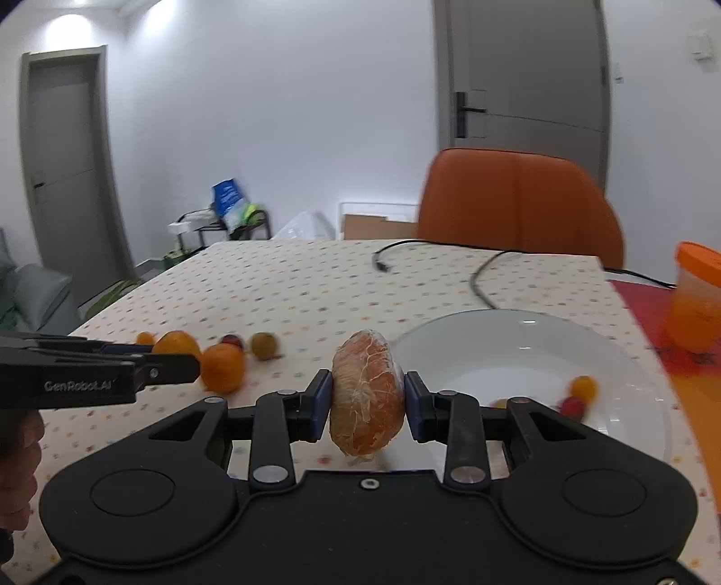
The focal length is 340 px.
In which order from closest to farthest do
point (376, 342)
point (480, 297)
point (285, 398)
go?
point (285, 398) → point (376, 342) → point (480, 297)

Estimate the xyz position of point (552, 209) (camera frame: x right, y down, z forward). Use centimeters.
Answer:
(38.2, -18.7, 61.7)

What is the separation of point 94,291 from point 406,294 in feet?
9.311

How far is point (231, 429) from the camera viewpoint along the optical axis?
84 millimetres

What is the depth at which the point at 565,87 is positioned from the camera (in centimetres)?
118.5

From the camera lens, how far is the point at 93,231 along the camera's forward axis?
197.9 cm

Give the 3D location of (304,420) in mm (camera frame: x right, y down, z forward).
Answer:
(-19, 36, 94)

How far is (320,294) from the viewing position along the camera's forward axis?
0.400 meters

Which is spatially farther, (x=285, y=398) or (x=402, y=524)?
(x=285, y=398)

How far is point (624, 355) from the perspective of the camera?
0.208 m

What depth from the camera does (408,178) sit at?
64.96 inches

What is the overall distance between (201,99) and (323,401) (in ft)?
7.660

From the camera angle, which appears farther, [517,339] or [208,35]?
[208,35]

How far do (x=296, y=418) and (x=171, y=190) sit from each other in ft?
8.486

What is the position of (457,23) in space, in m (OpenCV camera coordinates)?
(0.420, -1.333, 1.187)

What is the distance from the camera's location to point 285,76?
1.536m

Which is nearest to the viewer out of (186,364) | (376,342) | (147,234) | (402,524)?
(402,524)

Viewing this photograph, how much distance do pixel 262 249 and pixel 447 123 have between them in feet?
4.272

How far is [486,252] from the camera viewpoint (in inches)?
19.91

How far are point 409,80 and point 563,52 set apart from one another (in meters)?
0.812

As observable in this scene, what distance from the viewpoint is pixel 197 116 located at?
5.782ft

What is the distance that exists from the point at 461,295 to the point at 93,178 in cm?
292.0
